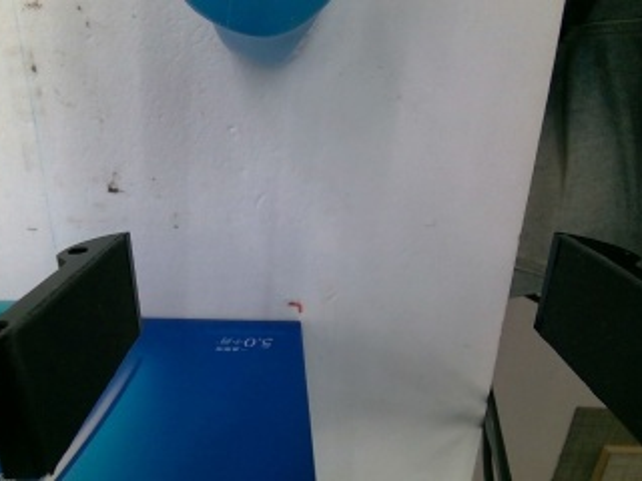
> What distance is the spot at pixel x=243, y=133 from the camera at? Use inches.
9.9
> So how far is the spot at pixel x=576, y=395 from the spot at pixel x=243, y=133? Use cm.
122.6
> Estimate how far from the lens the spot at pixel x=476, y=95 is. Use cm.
25.8
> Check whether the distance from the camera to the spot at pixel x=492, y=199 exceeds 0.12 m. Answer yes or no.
Yes.
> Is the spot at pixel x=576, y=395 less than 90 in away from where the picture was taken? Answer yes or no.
Yes.
